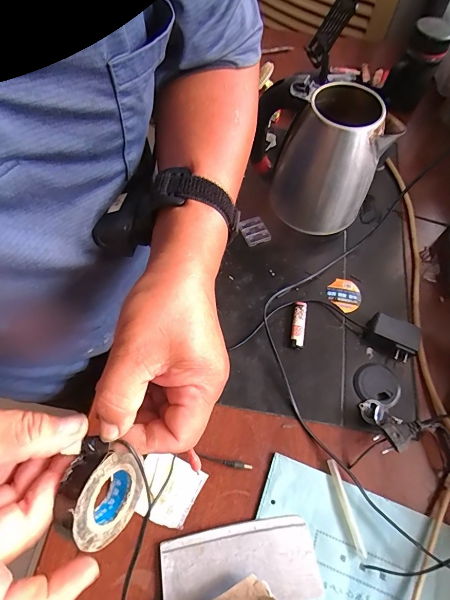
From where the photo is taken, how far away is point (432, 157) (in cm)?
75.2

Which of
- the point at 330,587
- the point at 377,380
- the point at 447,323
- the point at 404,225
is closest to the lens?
the point at 330,587

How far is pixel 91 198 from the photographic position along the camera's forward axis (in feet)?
0.84

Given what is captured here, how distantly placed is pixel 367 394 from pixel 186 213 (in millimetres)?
384

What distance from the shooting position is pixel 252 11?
26.3 centimetres

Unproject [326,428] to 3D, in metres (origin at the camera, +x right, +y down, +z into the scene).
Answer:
(0.139, 0.174, 0.458)

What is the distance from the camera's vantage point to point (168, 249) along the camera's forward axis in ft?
0.75

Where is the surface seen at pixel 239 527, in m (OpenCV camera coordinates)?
(0.018, 0.270, 0.403)

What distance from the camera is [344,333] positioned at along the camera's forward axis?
1.702 ft

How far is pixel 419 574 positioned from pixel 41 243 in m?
0.50

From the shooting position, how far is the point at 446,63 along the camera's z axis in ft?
2.41

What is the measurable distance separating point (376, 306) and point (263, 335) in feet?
0.61

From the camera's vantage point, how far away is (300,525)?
1.328 ft

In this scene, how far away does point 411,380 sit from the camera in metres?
0.49

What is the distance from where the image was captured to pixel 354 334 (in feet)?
1.72

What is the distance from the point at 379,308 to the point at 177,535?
0.42 meters

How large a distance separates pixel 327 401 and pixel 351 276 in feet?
0.71

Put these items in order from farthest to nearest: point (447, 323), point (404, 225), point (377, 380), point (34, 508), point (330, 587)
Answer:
point (404, 225) → point (447, 323) → point (377, 380) → point (330, 587) → point (34, 508)

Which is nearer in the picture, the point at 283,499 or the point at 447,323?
the point at 283,499

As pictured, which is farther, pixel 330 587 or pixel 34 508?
pixel 330 587

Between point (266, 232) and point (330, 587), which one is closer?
point (330, 587)

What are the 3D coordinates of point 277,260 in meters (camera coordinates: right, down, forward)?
(0.090, -0.067, 0.573)

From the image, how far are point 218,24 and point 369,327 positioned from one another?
16.38 inches
